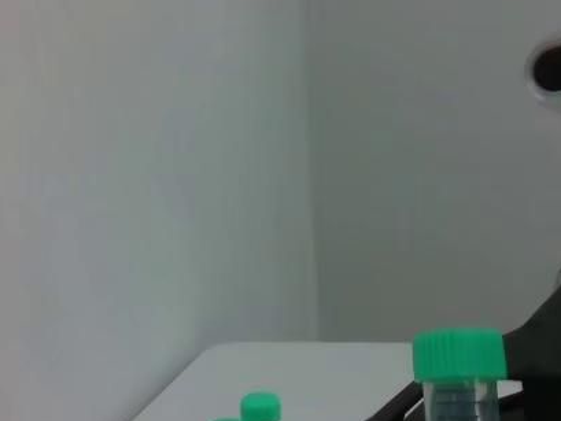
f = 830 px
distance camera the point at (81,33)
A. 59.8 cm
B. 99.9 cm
A
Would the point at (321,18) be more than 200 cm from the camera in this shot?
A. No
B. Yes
A
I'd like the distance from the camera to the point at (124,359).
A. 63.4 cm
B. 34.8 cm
A
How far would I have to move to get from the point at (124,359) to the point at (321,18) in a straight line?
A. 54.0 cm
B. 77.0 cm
A
